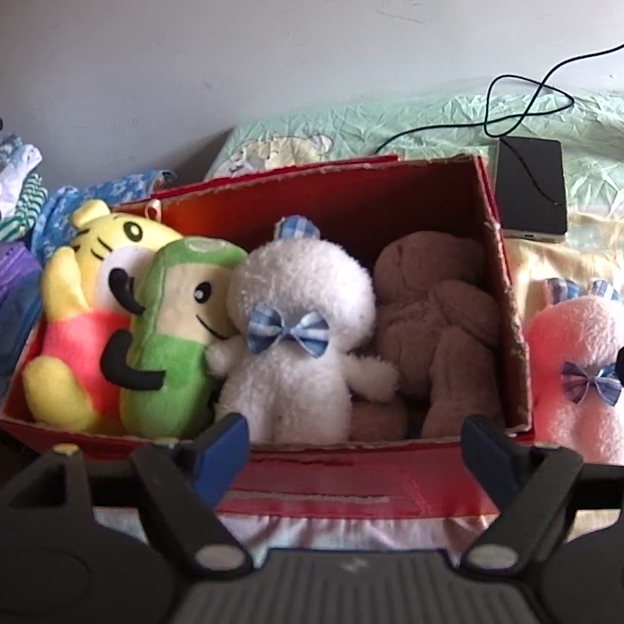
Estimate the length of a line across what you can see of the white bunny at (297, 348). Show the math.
True size ≈ 8.8 cm
Endpoints: (230, 283), (351, 401)
Size in pixels = sqrt((351 - 230)^2 + (401 - 283)^2) = 169 px
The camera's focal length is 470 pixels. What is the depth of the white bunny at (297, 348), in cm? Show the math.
Depth = focal length * true size / size in pixels = 470 * 8.8 / 169 = 24.5 cm
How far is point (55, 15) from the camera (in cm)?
48.6
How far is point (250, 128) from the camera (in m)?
0.63
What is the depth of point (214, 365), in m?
0.23
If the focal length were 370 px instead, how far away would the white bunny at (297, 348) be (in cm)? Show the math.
Depth = focal length * true size / size in pixels = 370 * 8.8 / 169 = 19.3 cm
